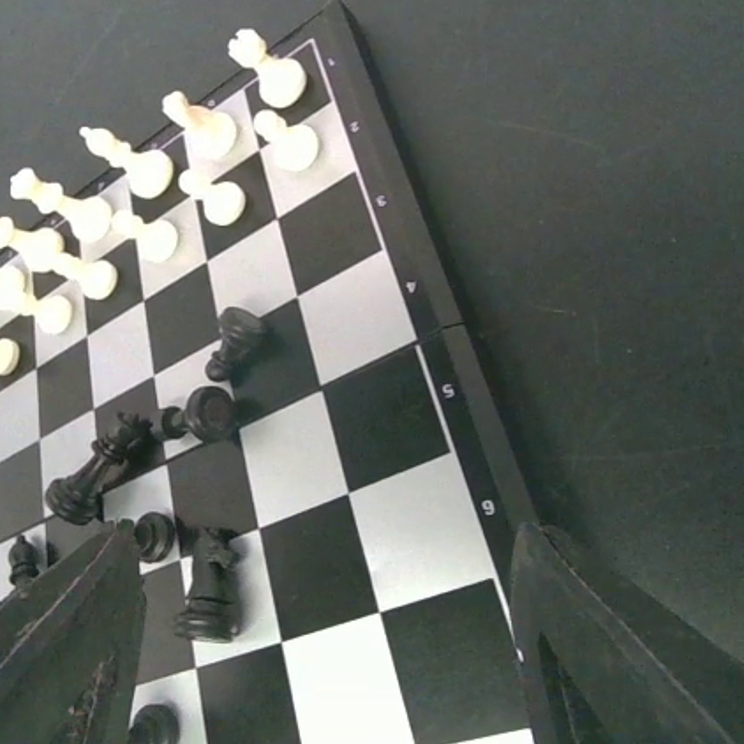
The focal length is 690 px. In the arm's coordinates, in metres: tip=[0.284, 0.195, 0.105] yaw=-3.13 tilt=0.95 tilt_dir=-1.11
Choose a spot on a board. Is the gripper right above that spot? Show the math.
Board: pixel (362, 482)
Going straight down, the gripper lands at: (529, 578)
Gap right in the image ≈ -0.039 m
Gap up in the image ≈ 0.025 m
Image right, in the arm's axes = (cos(yaw), sin(yaw)) = (cos(-3.13), sin(-3.13)) = (-1.000, -0.012)
Image up, in the arm's axes = (-sin(yaw), cos(yaw)) = (0.012, -1.000)
Move = gap right * image right + gap up * image up = -0.039 * (-1.000, -0.012) + 0.025 * (0.012, -1.000) = (0.039, -0.025) m
New position = tip + move = (0.284, 0.195) + (0.039, -0.025) = (0.323, 0.170) m
Distance to move = sqrt(0.039^2 + (-0.025)^2) = 0.046 m
Lined up (within 0.02 m)? 0.046 >= 0.02, so no
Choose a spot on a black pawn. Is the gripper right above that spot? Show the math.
Black pawn: pixel (240, 328)
Going straight down, the gripper lands at: (529, 578)
Gap right in the image ≈ -0.072 m
Gap up in the image ≈ 0.073 m
Image right, in the arm's axes = (cos(yaw), sin(yaw)) = (cos(-3.13), sin(-3.13)) = (-1.000, -0.012)
Image up, in the arm's axes = (-sin(yaw), cos(yaw)) = (0.012, -1.000)
Move = gap right * image right + gap up * image up = -0.072 * (-1.000, -0.012) + 0.073 * (0.012, -1.000) = (0.073, -0.072) m
New position = tip + move = (0.284, 0.195) + (0.073, -0.072) = (0.357, 0.123) m
Distance to move = sqrt(0.073^2 + (-0.072)^2) = 0.103 m
Lined up (within 0.02 m)? 0.103 >= 0.02, so no
